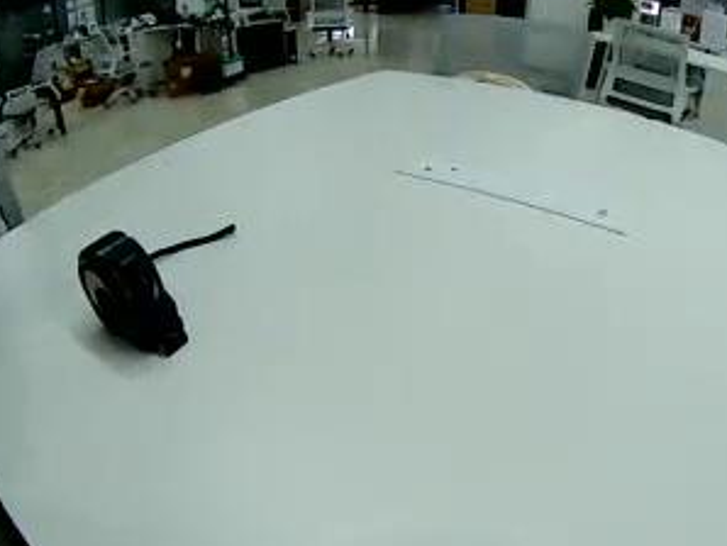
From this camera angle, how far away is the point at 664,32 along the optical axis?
90.40 inches

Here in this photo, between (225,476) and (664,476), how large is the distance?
0.278 metres

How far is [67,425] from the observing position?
33.0 centimetres

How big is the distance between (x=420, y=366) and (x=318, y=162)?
0.430m

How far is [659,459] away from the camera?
10.99 inches

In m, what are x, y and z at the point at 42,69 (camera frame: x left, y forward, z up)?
(3.324, 4.291, 2.194)

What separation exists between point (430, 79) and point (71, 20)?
576.3cm

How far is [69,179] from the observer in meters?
2.960

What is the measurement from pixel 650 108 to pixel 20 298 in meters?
2.923

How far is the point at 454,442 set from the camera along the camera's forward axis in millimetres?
306

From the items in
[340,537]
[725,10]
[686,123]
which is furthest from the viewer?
[725,10]

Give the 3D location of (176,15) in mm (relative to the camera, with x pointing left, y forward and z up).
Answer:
(2037, 4815, 2799)

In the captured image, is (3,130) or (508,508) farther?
(3,130)

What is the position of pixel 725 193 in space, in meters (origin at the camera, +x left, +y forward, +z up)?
(-0.546, 0.646, 0.142)

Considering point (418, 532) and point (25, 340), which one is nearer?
point (418, 532)

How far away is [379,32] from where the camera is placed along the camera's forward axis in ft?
18.544

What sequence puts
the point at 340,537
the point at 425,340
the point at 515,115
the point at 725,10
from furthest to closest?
1. the point at 725,10
2. the point at 515,115
3. the point at 425,340
4. the point at 340,537

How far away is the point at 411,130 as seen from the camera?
0.830 metres

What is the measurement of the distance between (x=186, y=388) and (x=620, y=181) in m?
0.611

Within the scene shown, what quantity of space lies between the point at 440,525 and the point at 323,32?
6.075 metres

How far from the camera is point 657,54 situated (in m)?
2.356

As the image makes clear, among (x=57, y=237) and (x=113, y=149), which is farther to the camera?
(x=113, y=149)

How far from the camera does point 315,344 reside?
391 millimetres
